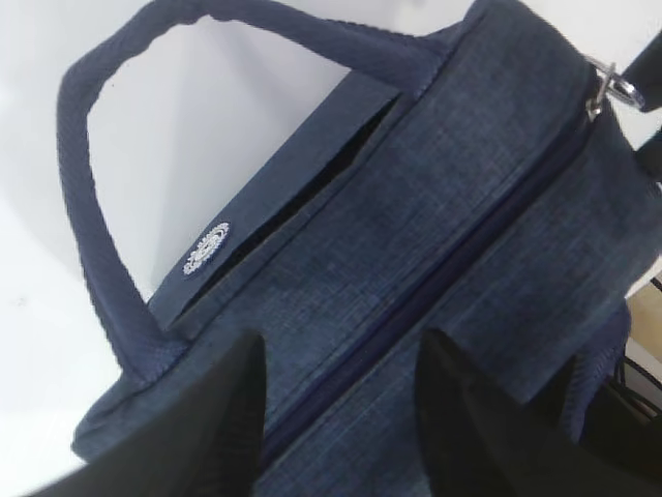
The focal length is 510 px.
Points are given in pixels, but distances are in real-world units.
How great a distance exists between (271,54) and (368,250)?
0.694 ft

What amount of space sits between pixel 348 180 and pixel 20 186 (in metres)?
0.262

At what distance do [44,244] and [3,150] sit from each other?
6.4 centimetres

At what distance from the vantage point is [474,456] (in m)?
0.076

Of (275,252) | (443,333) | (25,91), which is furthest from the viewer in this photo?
(25,91)

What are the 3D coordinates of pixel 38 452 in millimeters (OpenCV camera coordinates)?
(-196, 148, 344)

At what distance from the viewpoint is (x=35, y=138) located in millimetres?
323

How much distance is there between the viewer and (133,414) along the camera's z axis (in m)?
0.164

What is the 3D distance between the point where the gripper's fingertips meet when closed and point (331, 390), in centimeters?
6.5

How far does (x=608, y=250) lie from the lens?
6.68 inches

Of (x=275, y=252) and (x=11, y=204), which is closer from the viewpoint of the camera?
(x=275, y=252)

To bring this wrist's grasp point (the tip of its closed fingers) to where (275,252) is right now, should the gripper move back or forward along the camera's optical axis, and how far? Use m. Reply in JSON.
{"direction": "forward", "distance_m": 0.041}

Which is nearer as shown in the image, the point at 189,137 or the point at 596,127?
the point at 596,127

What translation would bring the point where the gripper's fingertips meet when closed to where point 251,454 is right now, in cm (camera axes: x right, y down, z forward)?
(-1.9, 0.9, -1.6)

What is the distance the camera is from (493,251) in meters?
0.170

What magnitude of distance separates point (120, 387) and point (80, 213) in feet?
0.191

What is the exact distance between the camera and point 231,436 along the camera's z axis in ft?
0.286

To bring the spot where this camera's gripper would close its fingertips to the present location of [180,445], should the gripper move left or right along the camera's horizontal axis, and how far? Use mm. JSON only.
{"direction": "left", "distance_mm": 24}

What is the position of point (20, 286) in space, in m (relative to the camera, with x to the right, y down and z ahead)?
(-0.201, 0.035, 0.332)

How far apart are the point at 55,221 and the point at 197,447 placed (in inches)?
11.98

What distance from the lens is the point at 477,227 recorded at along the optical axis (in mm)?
169

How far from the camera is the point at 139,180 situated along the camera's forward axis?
332 millimetres

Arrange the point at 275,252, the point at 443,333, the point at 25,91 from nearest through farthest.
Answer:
the point at 443,333 < the point at 275,252 < the point at 25,91

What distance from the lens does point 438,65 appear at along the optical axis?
157 mm

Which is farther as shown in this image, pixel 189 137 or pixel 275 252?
pixel 189 137

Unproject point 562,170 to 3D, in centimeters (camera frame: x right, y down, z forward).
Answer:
(7.6, -2.0, 17.0)

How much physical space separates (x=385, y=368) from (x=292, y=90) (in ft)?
0.705
